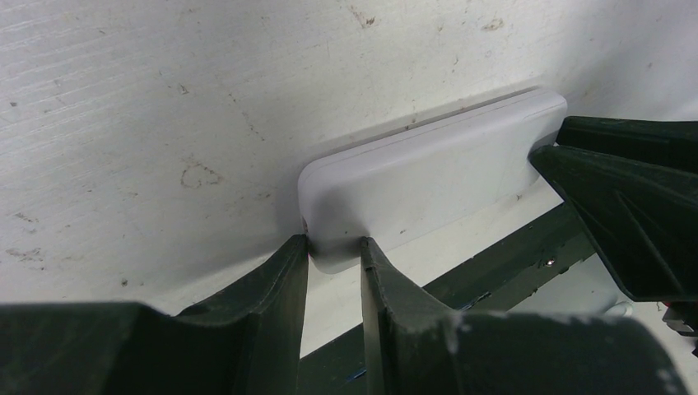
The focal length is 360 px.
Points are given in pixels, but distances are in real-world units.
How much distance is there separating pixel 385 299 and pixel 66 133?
0.297ft

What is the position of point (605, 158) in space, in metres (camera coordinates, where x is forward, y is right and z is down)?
(0.148, 0.109, -0.018)

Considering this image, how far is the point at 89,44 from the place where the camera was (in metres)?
0.082

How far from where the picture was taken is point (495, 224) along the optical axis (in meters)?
0.234

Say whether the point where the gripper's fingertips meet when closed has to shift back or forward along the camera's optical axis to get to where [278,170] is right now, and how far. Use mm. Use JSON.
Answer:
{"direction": "back", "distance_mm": 21}

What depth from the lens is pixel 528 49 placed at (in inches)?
6.04

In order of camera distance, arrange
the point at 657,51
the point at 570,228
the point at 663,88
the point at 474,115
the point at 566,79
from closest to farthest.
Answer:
the point at 474,115
the point at 566,79
the point at 657,51
the point at 663,88
the point at 570,228

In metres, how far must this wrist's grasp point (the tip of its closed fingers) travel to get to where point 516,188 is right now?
0.105

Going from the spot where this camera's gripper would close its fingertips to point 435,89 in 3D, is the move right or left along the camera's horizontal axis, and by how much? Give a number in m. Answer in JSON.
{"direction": "right", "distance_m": 0.040}

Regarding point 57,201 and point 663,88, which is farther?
point 663,88

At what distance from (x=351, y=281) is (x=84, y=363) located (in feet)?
0.547

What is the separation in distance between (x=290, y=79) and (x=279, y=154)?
0.026 meters

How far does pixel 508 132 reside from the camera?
15.2cm

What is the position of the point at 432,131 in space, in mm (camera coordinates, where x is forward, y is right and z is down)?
(141, 34, -28)

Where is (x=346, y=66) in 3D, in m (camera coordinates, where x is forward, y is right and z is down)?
(0.117, 0.000, -0.045)

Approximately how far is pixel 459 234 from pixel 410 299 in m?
0.148

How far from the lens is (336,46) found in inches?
4.39

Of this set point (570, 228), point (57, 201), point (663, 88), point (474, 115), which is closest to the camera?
point (57, 201)

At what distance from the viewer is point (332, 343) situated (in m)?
0.222

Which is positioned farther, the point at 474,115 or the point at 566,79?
the point at 566,79

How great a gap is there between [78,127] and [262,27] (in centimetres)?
5.5

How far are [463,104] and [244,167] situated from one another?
0.097m

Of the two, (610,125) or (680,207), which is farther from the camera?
(610,125)

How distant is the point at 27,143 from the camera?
88 millimetres

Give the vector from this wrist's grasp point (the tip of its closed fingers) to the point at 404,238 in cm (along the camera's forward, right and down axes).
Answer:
(1.4, 3.1, 0.0)

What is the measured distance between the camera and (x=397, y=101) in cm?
13.6

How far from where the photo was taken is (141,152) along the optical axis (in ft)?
0.334
